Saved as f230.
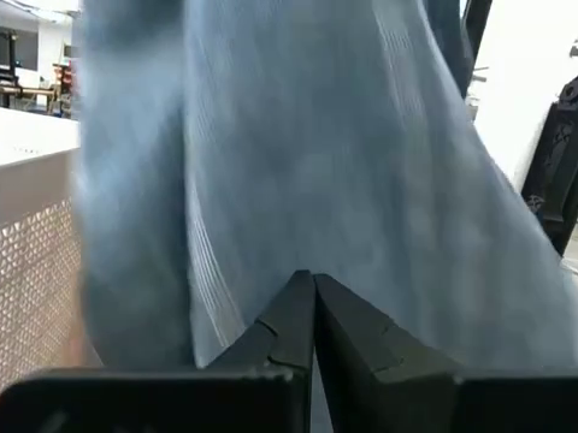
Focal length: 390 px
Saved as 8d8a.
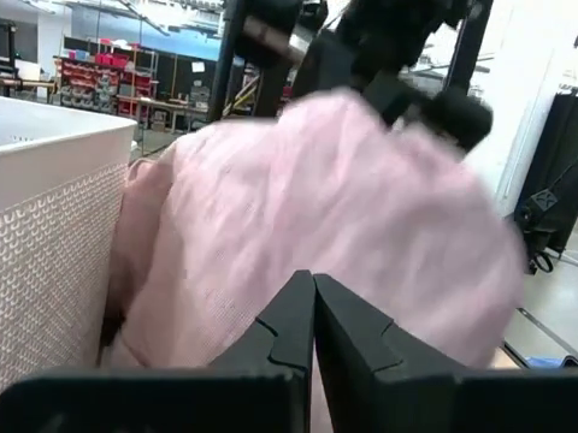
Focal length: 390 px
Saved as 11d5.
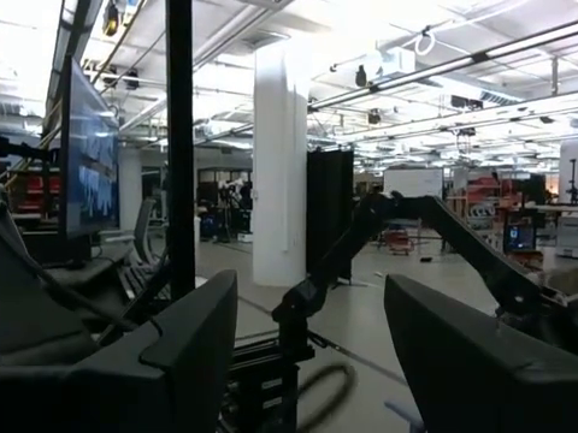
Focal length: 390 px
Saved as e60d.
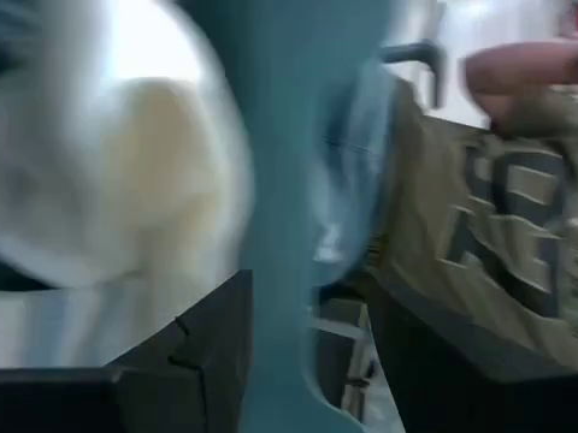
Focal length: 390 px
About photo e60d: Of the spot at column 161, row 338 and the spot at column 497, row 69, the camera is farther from the spot at column 497, row 69.
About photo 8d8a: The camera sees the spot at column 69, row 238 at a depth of 210 mm.
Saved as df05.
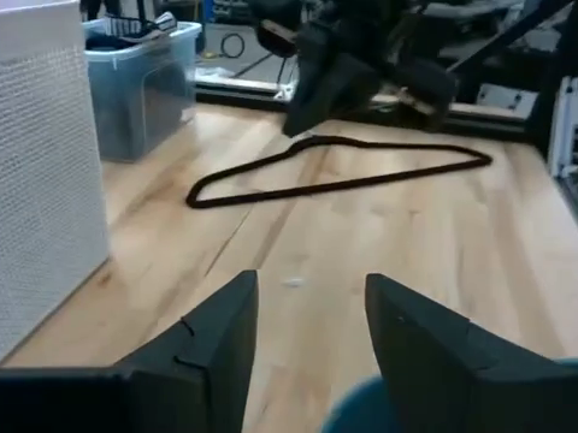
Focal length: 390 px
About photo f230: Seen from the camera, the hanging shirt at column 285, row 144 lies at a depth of 110 mm.
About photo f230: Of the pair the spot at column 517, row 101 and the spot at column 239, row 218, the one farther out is the spot at column 517, row 101.
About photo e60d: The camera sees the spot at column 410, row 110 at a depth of 596 mm.
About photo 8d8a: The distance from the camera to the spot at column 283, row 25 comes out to 269 mm.
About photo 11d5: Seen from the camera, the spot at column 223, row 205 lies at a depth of 4907 mm.
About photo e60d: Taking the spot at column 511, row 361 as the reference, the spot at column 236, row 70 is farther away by 137 mm.
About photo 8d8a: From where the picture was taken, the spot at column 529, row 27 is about 3235 mm away.
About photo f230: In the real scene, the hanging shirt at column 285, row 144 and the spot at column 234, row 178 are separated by 17 mm, point to point.
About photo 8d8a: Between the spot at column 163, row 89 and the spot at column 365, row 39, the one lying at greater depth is the spot at column 163, row 89.
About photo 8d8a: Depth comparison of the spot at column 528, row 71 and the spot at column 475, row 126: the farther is the spot at column 528, row 71.
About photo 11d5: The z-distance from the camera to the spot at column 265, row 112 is 3845 mm.
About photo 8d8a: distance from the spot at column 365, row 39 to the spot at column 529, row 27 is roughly 3822 mm
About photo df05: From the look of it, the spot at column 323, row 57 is 313 mm from the camera.
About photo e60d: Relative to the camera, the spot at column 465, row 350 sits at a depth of 64 mm.
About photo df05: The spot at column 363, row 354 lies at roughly 325 mm from the camera.
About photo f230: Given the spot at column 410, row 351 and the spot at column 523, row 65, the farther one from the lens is the spot at column 523, row 65.
